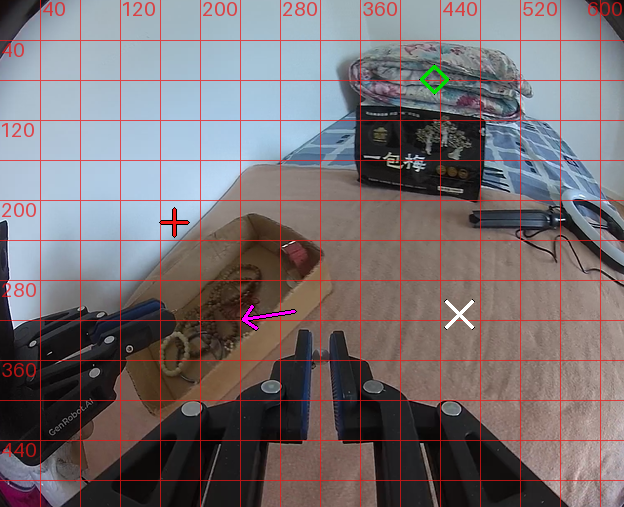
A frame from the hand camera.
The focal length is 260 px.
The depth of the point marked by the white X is 0.25 metres.
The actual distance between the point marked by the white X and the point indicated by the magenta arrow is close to 0.26 metres.
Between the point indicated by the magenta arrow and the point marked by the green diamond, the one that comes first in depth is the point indicated by the magenta arrow.
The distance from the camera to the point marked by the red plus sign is 0.48 metres.
